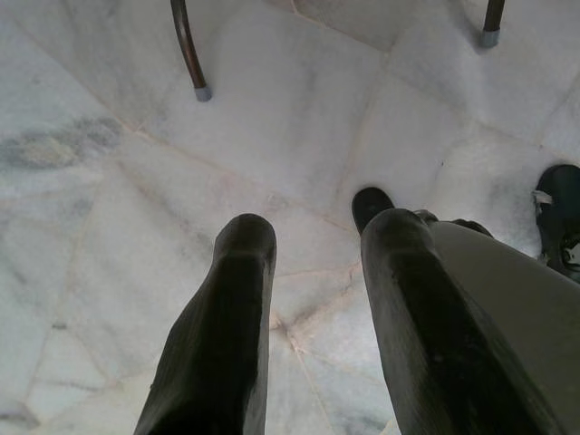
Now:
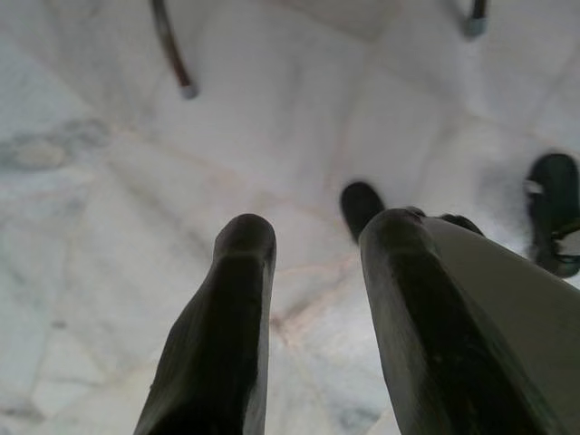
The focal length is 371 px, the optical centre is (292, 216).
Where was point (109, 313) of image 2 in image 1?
[112, 315]
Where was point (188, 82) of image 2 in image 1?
[203, 85]
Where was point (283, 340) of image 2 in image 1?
[289, 345]
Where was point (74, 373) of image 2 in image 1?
[73, 377]
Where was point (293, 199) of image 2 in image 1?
[304, 204]
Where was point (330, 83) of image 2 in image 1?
[344, 90]
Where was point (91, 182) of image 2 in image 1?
[99, 182]
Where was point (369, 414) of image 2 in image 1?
[375, 423]
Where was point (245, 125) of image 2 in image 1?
[258, 128]
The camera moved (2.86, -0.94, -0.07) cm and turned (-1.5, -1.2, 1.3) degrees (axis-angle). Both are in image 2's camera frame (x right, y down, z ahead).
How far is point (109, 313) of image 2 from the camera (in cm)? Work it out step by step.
Match in image 1: (112, 315)
Lens distortion: small
Corrected for the turn = (112, 315) rotated by (1.5, 1.2, -1.3) degrees = (125, 308)
Disparity in x = 125 - 109 = 16 px
Pixels from centre = 125 - 292 = -167 px
Depth = (focal length × move right - pixels from centre × move ahead) / disparity = (371 × 2.86 - (-167) × (-0.07)) / 16 = (1061.06 - 11.69) / 16 = 1049.37 / 16 = 65.6 cm
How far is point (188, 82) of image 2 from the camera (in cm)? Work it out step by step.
Match in image 1: (203, 85)
Lens distortion: small
Corrected for the turn = (203, 85) rotated by (1.5, 1.2, -1.3) degrees = (207, 77)
Disparity in x = 207 - 188 = 19 px
Pixels from centre = 207 - 292 = -85 px
Depth = (focal length × move right - pixels from centre × move ahead) / disparity = (371 × 2.86 - (-85) × (-0.07)) / 19 = (1061.06 - 5.95) / 19 = 1055.11 / 19 = 55.5 cm
